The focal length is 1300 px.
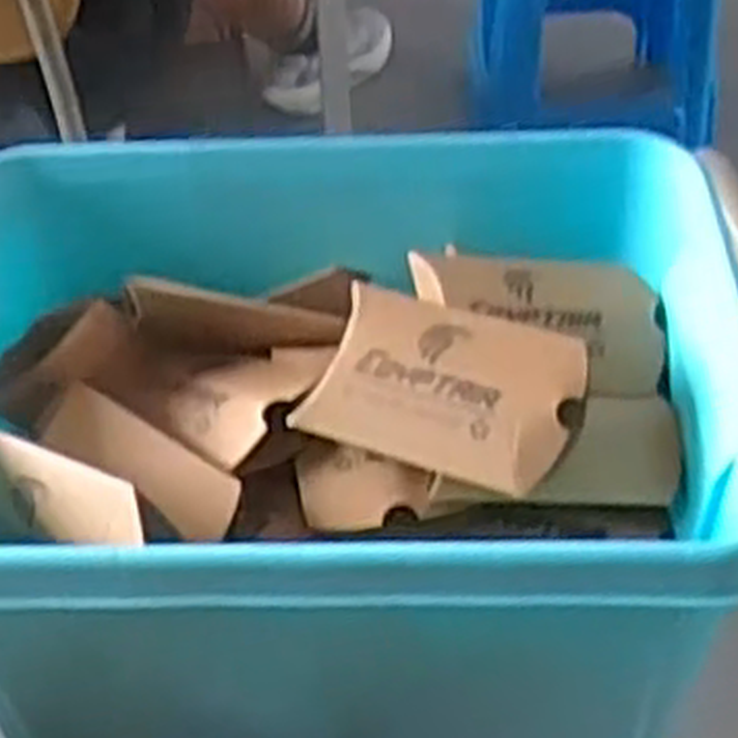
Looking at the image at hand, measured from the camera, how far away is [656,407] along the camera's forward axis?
1.455 ft

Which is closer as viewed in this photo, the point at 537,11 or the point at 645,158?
the point at 645,158

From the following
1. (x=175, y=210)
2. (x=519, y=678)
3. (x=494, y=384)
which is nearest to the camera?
(x=494, y=384)

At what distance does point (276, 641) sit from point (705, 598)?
166 mm

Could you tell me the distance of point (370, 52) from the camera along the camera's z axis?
2156mm

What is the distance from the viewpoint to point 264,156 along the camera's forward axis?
0.49 m

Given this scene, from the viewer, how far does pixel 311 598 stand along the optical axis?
1.228 feet

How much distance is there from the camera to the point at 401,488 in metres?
0.41

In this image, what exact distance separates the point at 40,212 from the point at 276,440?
0.14 metres

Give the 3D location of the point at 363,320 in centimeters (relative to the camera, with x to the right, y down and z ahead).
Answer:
(-0.2, -1.6, 42.6)

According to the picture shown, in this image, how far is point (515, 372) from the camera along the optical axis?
1.335ft

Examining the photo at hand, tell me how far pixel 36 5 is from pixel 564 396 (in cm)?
83.9

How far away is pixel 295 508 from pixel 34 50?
813 millimetres

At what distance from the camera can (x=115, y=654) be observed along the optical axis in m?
0.46

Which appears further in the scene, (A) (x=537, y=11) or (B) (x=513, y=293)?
(A) (x=537, y=11)

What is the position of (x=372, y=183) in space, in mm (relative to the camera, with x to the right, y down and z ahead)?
(1, -71, 495)

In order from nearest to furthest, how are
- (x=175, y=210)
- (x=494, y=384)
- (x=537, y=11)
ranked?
(x=494, y=384)
(x=175, y=210)
(x=537, y=11)

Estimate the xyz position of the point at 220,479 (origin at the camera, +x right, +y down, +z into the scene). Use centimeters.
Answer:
(-4.7, 3.5, 40.6)

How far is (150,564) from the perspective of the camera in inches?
14.49

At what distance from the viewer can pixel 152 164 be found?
0.49 metres

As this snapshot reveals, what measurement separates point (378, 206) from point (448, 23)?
2.20 metres

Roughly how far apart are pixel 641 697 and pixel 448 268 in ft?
0.52
